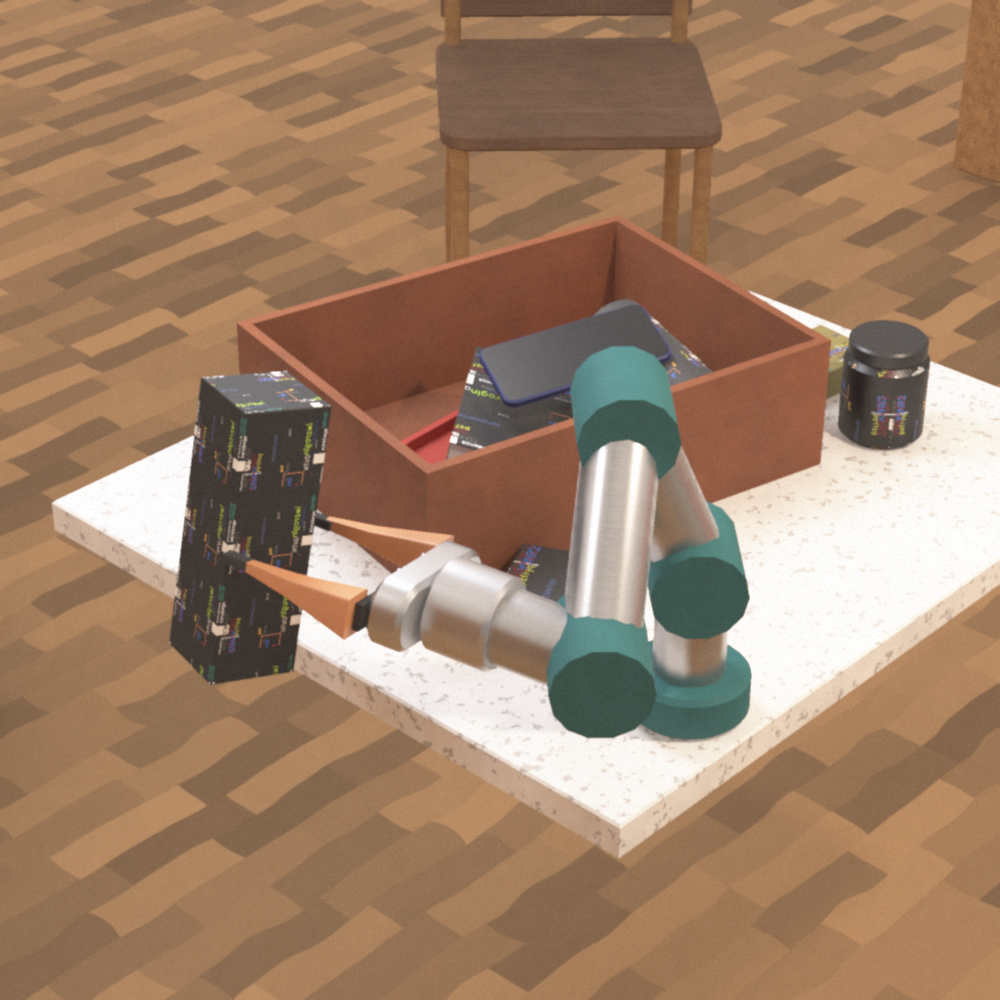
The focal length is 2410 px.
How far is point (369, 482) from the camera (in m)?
1.913
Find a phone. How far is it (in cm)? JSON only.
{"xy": [564, 351], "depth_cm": 202.6}
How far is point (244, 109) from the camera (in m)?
4.998
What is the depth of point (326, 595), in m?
1.594
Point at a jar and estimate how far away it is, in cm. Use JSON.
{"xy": [884, 385], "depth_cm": 206.2}
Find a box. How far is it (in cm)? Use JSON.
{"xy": [249, 517], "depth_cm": 165.0}
